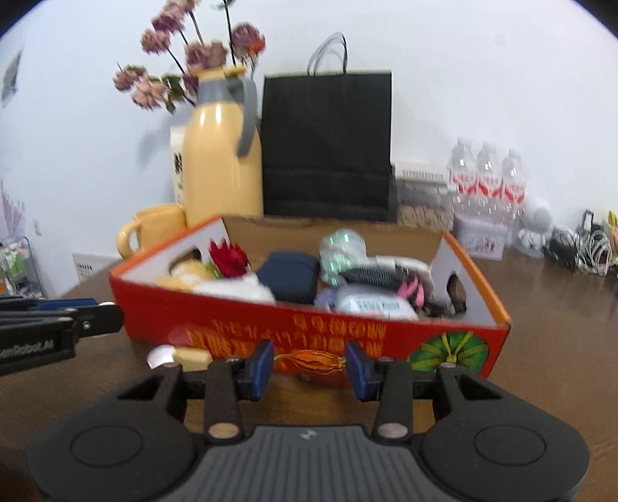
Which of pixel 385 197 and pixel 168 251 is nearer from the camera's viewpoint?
pixel 168 251

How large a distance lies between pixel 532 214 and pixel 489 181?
130 millimetres

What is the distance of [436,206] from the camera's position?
1.557 ft

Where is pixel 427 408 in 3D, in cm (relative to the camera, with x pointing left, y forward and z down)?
(-8.3, 17.7, 9.2)

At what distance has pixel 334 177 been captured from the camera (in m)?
0.509

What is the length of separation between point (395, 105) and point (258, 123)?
0.292m

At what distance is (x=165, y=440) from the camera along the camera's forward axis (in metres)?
0.048

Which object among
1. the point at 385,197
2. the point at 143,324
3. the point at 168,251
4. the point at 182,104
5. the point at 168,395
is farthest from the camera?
the point at 182,104

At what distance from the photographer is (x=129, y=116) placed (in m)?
0.646

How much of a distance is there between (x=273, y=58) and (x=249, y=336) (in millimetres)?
641

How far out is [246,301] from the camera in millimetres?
183

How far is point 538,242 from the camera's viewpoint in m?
0.504

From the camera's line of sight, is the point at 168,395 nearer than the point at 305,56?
Yes

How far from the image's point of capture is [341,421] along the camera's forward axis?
6.94 inches

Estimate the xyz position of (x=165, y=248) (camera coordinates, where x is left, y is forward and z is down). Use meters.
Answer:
(0.161, 0.293, -0.034)

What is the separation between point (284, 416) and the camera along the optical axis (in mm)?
180

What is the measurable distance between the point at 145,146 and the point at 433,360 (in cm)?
88.0
